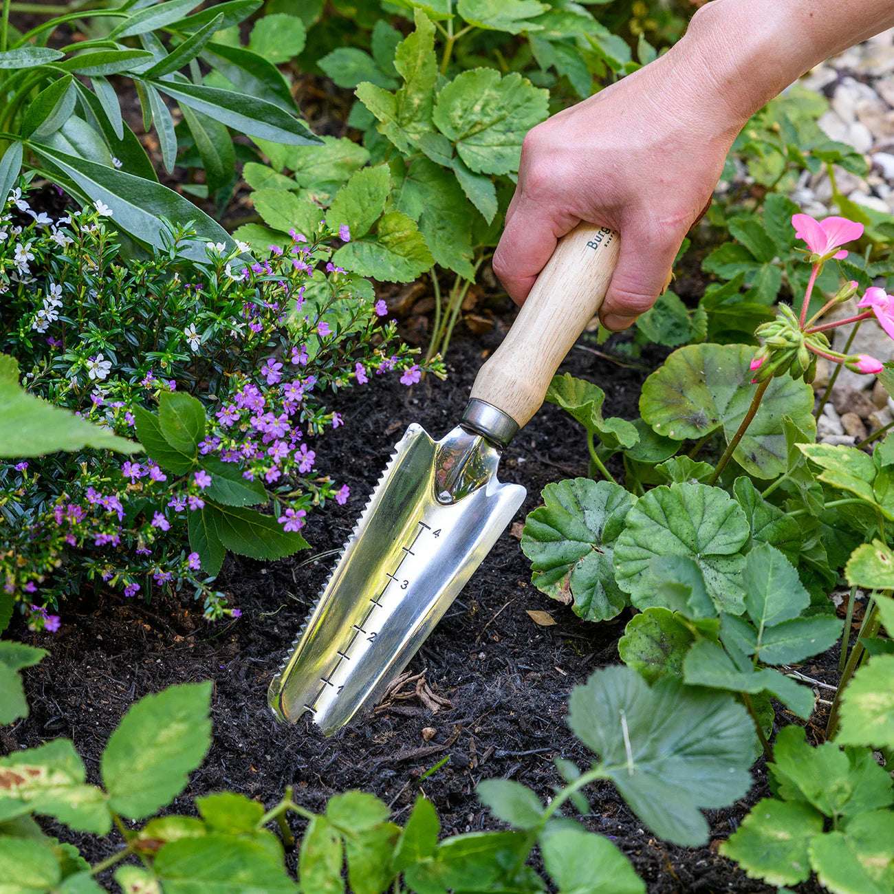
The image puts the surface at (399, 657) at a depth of 52.1 centimeters.
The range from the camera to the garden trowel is 54.7 centimeters.
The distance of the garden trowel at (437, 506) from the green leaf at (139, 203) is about 18.1 centimeters.
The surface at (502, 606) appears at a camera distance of 55.7 centimeters.
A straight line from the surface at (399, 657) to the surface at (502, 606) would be 5.9 centimeters long.
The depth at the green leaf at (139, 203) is 53.6 centimeters.
